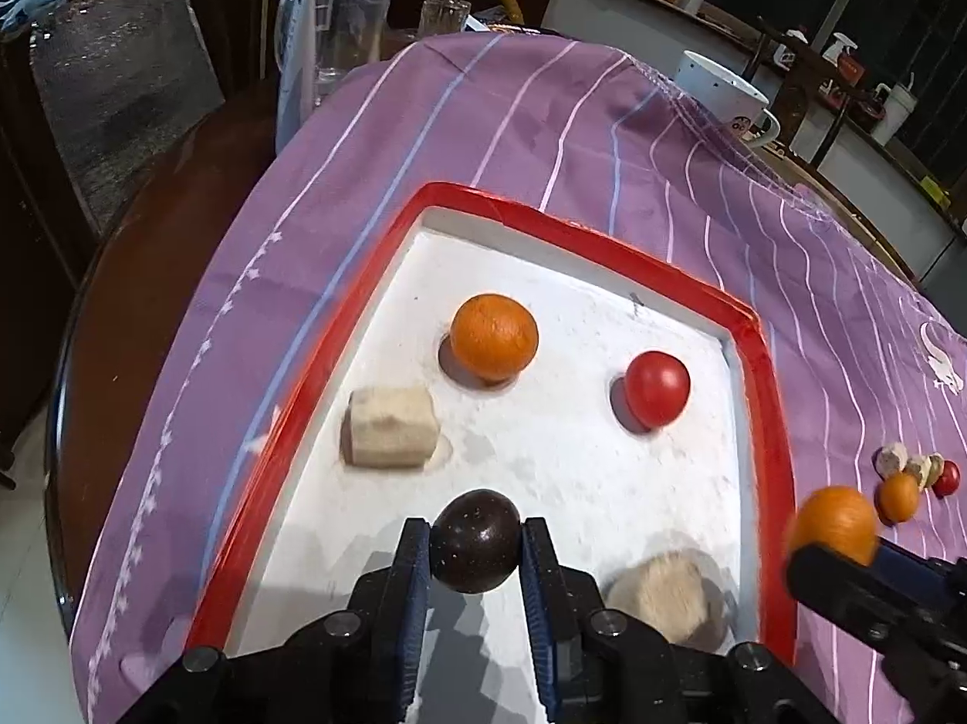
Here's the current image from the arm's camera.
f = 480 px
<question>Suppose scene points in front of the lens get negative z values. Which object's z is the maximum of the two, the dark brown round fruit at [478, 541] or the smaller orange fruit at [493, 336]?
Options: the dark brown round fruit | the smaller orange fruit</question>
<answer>the dark brown round fruit</answer>
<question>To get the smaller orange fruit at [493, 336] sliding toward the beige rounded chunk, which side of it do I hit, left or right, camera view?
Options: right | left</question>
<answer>left</answer>
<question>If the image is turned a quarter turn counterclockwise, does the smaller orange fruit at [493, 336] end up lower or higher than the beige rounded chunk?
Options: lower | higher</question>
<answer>lower</answer>
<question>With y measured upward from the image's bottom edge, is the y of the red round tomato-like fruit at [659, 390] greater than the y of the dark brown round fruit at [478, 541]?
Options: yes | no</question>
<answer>yes</answer>
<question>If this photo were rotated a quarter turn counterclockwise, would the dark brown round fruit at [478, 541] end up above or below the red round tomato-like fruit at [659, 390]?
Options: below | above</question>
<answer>below</answer>
